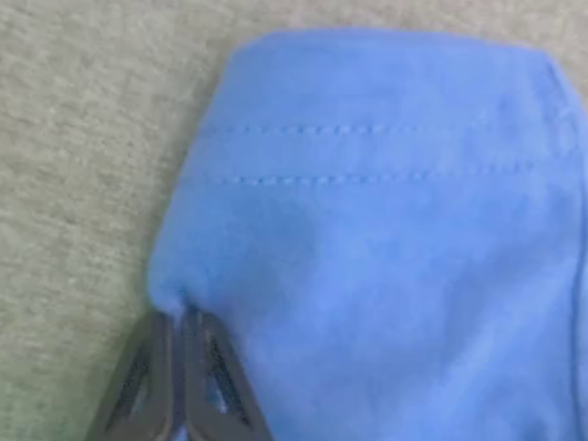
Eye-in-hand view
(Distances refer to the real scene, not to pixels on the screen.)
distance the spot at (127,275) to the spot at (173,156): 2.1cm
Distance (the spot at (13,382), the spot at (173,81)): 5.4cm
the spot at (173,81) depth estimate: 10.4cm
